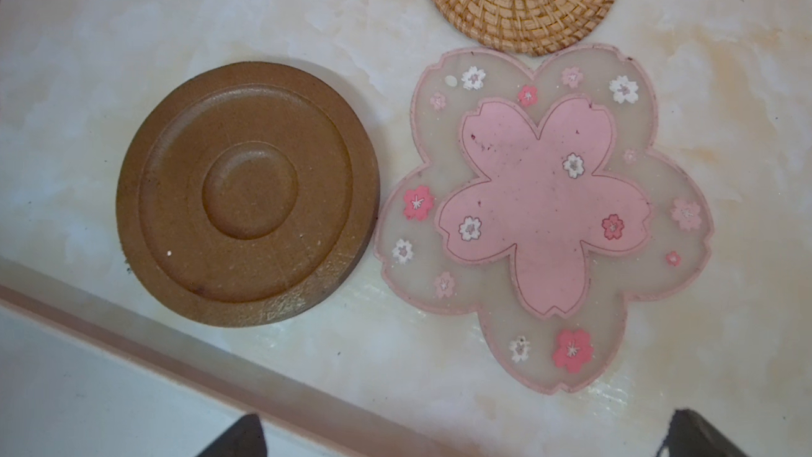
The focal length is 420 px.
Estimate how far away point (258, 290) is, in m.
0.176
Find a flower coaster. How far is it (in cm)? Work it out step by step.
Location: (545, 223)
Endpoints: (412, 104), (675, 290)
Span in the image = √((675 - 412)² + (290 - 104)²) = 322 px
Physical span ≈ 14.7 cm
Depth = focal length · physical span / span in the image = 420 · 14.7 / 322 = 19.2 cm
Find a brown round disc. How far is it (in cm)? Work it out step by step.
Location: (247, 182)
Endpoints: (247, 62), (247, 325)
Span in the image = 325 - 62 = 263 px
Physical span ≈ 10.9 cm
Depth = focal length · physical span / span in the image = 420 · 10.9 / 263 = 17.4 cm
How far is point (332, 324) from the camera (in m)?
0.182
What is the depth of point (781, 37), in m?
0.220
